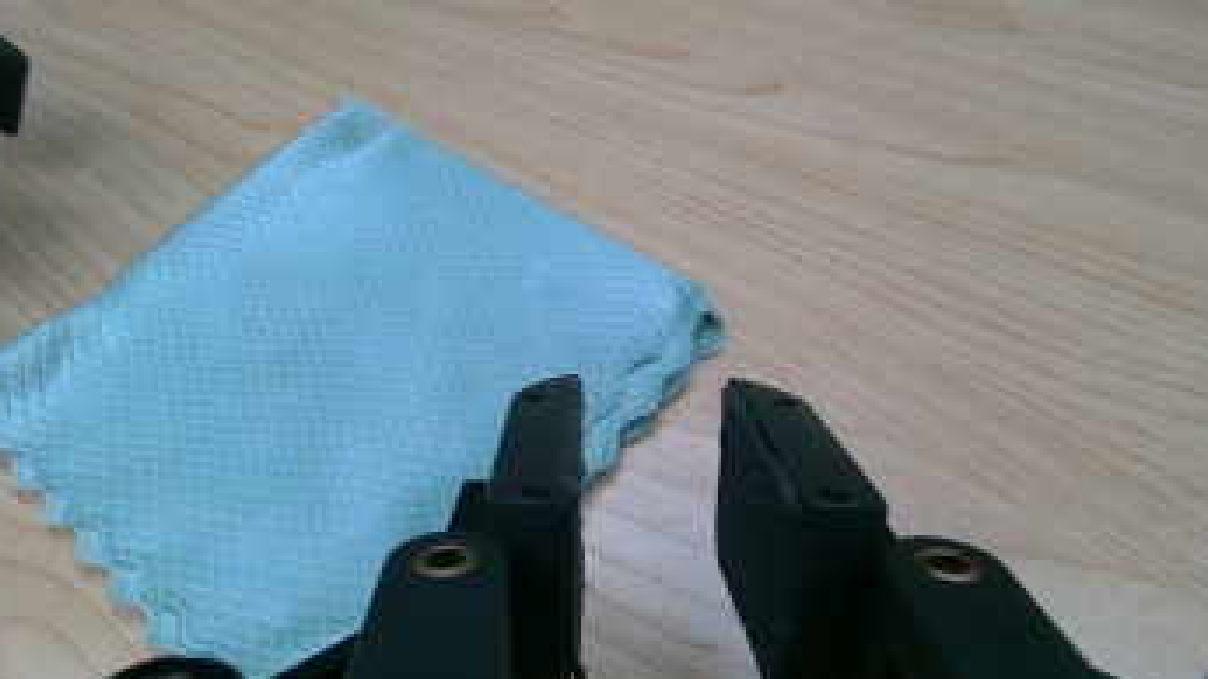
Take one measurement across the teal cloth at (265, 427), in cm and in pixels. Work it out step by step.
Actual span ~ 12.9 cm
Opposite edges: (80, 555), (571, 219)
Span in pixels = sqrt((571 - 80)**2 + (555 - 219)**2) = 595 px
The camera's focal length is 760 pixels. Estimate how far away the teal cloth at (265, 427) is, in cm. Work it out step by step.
Distance from the camera = focal length * actual span / span in pixels = 760 * 12.9 / 595 = 16.5 cm
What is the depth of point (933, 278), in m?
0.17
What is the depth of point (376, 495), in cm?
14.9
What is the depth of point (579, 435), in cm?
9.2
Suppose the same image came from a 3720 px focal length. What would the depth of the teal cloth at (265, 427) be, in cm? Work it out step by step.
Distance from the camera = focal length * actual span / span in pixels = 3720 * 12.9 / 595 = 80.7 cm
